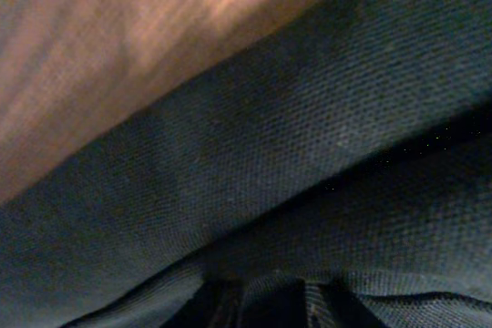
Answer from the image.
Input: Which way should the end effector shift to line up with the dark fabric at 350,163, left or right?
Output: I'd say right.
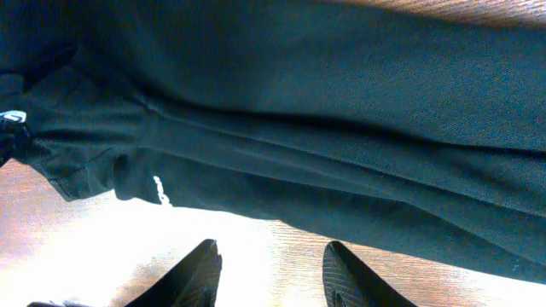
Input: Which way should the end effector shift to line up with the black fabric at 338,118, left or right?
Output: I'd say right.
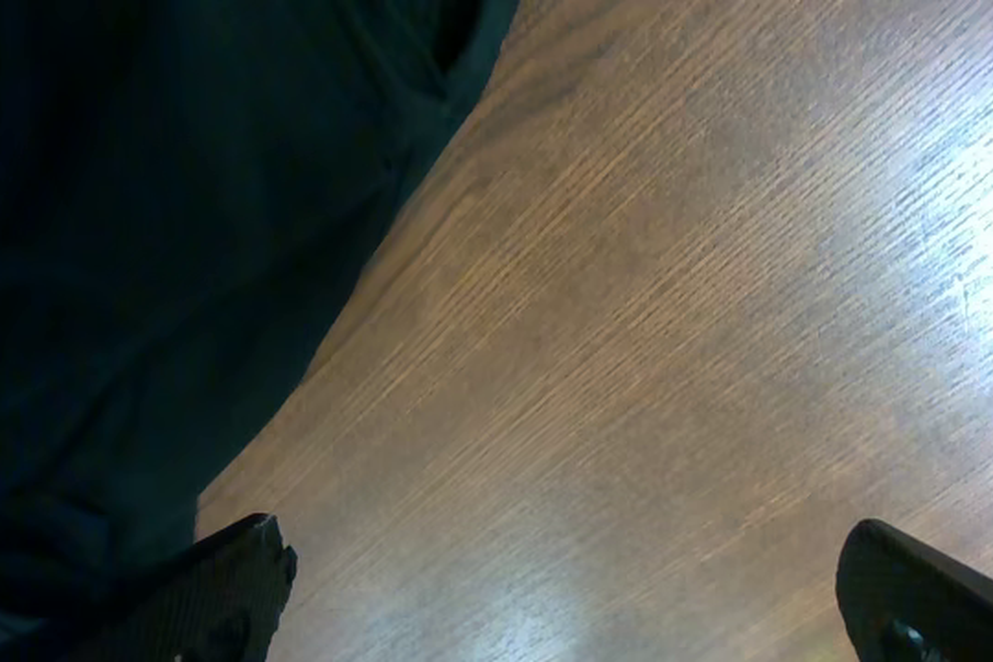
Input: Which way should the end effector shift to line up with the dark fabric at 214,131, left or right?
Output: I'd say left.
